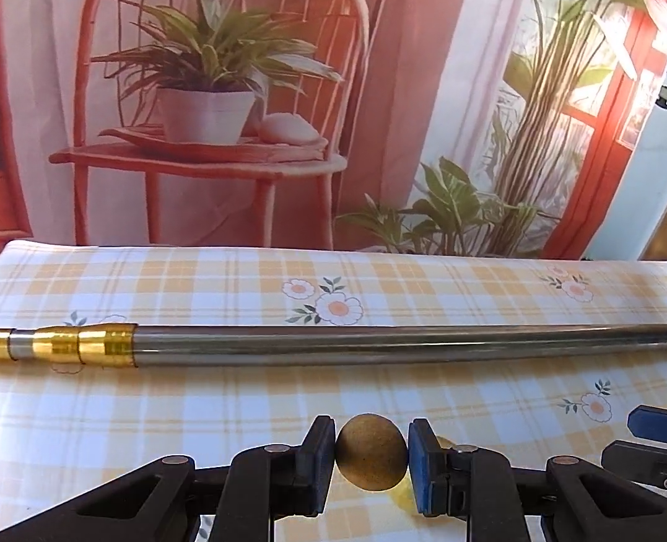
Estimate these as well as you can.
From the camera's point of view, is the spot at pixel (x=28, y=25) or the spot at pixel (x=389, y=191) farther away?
spot at pixel (x=389, y=191)
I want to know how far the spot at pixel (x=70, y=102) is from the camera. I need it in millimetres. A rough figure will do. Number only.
574
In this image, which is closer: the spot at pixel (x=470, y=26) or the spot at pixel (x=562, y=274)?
spot at pixel (x=562, y=274)
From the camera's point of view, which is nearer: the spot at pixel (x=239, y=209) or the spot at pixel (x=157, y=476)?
spot at pixel (x=157, y=476)
